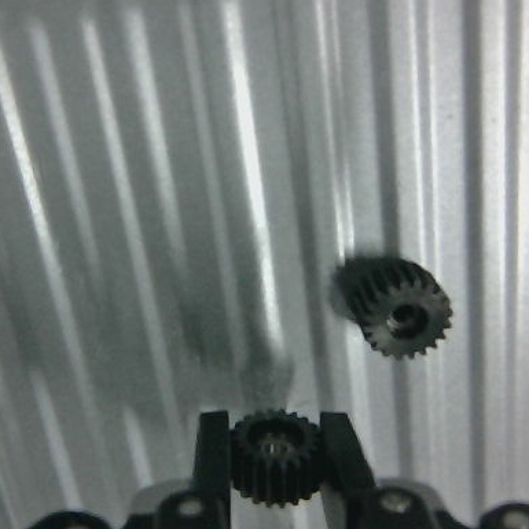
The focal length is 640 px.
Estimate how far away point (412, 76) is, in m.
0.14
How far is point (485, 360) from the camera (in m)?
0.17
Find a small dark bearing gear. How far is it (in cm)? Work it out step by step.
Location: (276, 443)
Opposite edges: (232, 458), (322, 458)
Span in the image = 322 - 232 = 90 px
Real span ~ 1.9 cm
Distance = focal length * real span / span in the image = 640 * 1.9 / 90 = 13.5 cm
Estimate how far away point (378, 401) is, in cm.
16.8
